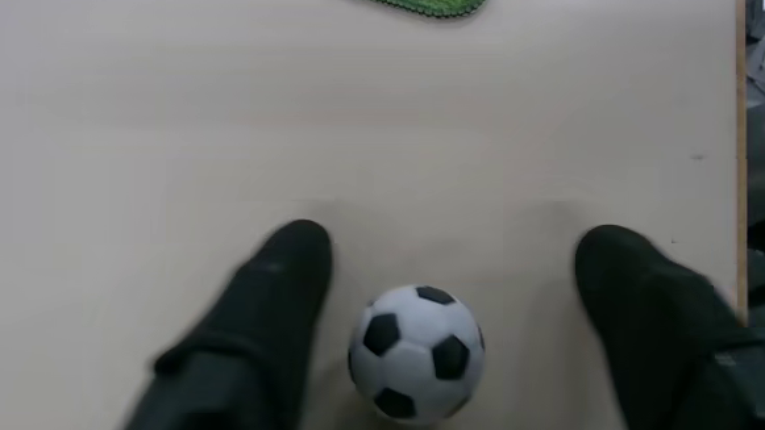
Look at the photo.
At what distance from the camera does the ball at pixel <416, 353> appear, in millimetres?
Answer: 82
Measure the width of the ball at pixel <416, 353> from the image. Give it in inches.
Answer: 0.9
